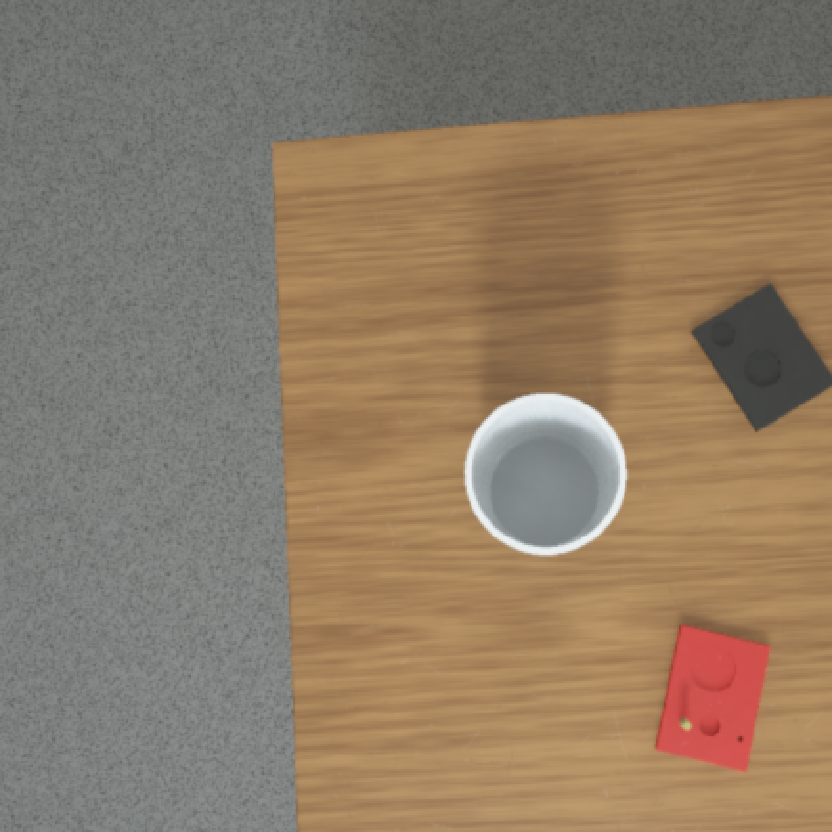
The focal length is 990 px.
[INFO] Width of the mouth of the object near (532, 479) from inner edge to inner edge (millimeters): 103
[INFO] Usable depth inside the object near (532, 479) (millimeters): 177
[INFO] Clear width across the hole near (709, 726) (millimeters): 17
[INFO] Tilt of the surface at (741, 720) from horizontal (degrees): 0
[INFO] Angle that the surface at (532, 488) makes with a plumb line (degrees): 90
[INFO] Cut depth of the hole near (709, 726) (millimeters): 6
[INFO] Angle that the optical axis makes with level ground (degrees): 79
